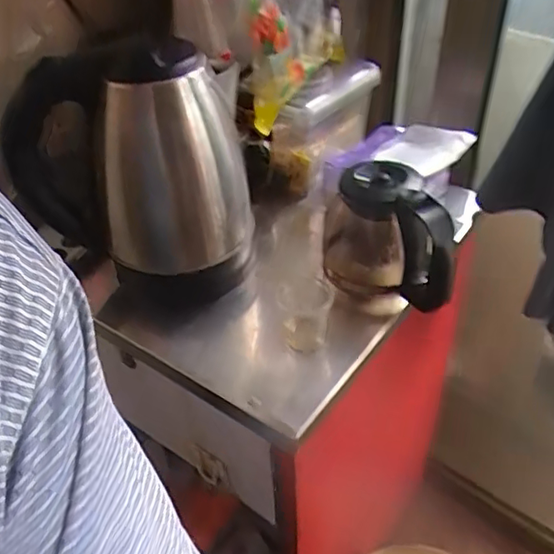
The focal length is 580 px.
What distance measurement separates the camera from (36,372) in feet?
0.659

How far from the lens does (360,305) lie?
58.1cm

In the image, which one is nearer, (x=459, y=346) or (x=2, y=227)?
(x=2, y=227)

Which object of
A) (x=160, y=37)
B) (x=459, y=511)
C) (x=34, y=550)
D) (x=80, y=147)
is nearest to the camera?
(x=34, y=550)

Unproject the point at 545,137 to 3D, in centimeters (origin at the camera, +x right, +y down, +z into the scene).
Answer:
(25.5, -13.3, 55.8)

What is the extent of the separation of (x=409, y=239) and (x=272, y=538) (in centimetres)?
68.4

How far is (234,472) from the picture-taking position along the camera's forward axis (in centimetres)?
60.4

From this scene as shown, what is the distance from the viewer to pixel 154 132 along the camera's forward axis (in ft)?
1.708

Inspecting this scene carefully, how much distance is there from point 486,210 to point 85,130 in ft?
1.506

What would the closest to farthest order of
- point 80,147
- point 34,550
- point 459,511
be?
point 34,550 < point 80,147 < point 459,511

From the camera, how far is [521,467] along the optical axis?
1337mm

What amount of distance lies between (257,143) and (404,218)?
10.84 inches

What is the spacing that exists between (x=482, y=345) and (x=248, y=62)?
0.728 metres

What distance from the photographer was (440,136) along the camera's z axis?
0.673 metres

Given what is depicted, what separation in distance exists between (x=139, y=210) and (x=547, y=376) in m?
1.009

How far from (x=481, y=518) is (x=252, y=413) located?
0.836 metres

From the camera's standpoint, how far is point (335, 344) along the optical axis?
24.26 inches

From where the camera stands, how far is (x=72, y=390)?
21.4cm

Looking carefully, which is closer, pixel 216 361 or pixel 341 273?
pixel 216 361

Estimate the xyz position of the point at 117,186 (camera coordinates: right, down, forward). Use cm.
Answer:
(-14.9, -8.5, 53.9)

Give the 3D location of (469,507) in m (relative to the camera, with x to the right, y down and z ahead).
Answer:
(0.372, 0.446, 1.130)

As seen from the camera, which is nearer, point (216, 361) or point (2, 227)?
point (2, 227)

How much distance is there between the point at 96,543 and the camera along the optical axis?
0.699ft
